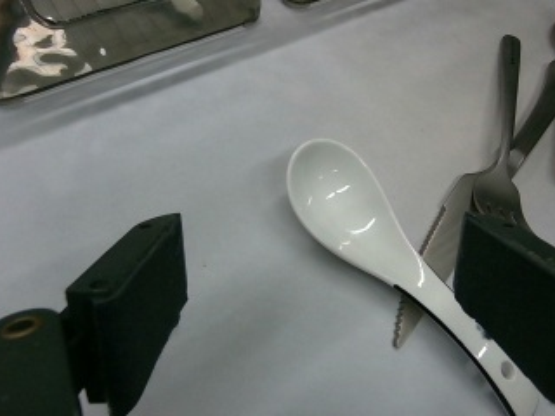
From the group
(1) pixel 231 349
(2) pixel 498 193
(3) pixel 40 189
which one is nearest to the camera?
(1) pixel 231 349

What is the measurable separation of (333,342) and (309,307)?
16 mm

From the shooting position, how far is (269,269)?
154 millimetres

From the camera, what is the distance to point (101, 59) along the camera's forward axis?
7.22 inches

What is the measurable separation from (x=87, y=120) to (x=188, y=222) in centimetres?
7.1

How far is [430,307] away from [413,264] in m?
0.018

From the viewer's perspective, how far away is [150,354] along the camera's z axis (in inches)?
3.03

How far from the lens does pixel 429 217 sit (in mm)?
176

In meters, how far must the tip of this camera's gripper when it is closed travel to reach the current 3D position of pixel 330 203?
0.054

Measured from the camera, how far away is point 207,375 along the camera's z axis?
0.434ft

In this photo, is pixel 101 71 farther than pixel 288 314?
Yes

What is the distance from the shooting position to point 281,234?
0.531 ft

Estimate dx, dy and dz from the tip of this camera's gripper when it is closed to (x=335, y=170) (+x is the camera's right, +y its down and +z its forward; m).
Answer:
(0.012, -0.024, 0.050)

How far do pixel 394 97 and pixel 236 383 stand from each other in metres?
0.169

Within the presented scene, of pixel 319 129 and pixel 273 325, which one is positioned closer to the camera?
pixel 273 325

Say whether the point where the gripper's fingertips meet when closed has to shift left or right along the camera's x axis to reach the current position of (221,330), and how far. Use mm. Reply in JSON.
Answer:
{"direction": "left", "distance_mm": 35}

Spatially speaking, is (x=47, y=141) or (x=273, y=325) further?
(x=47, y=141)

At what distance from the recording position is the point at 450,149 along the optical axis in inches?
7.82

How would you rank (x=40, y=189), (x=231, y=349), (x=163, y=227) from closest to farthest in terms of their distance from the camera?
(x=163, y=227)
(x=231, y=349)
(x=40, y=189)

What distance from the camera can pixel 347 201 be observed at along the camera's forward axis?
16.7 centimetres

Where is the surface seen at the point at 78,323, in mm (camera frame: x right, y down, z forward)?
(-34, 20, 65)

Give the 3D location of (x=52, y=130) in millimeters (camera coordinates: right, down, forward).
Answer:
(-101, -35, 172)

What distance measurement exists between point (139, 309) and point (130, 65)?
0.534 ft

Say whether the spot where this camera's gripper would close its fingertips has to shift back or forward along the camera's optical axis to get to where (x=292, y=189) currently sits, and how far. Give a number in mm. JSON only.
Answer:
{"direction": "forward", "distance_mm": 39}

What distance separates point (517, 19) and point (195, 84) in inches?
9.61

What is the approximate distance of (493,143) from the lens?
0.205 meters

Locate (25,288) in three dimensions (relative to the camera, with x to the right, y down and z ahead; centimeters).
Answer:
(-9.1, 2.9, 13.8)
